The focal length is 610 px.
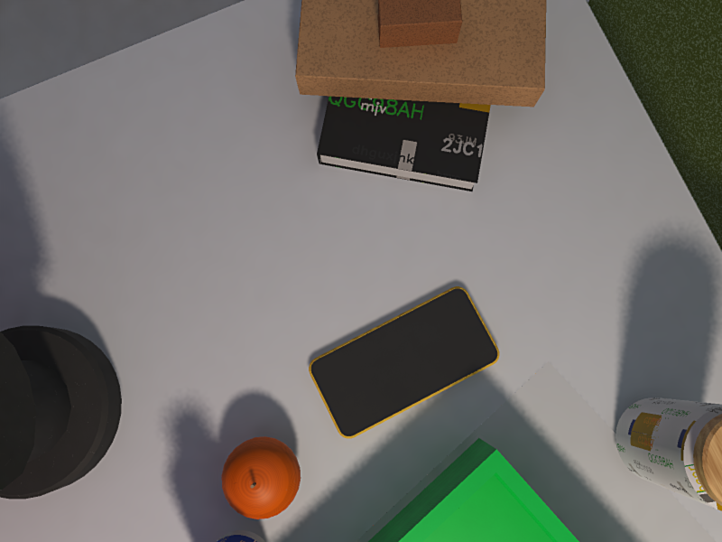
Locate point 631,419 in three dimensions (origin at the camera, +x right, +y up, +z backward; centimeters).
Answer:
(22.1, -12.2, -50.0)

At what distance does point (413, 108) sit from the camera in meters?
0.55

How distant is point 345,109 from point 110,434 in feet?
1.13

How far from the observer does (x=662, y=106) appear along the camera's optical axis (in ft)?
2.93

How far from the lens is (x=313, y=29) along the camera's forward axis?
52.0cm

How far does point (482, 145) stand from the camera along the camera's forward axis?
53.9cm

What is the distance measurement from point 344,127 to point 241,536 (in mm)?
357

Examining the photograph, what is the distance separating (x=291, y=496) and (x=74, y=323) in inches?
9.83

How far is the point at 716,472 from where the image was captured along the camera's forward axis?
1.264 ft

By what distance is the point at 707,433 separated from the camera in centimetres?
39.3

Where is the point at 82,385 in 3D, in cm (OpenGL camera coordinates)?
(-23.0, -9.4, -50.4)

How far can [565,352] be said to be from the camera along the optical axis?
0.54m

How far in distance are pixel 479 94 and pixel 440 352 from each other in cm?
22.5

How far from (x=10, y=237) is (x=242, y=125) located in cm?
23.6

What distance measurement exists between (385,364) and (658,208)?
0.29 meters

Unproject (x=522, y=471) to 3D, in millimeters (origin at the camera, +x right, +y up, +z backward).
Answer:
(138, -171, -521)

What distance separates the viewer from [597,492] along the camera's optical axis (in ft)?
1.70

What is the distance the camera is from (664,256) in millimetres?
549
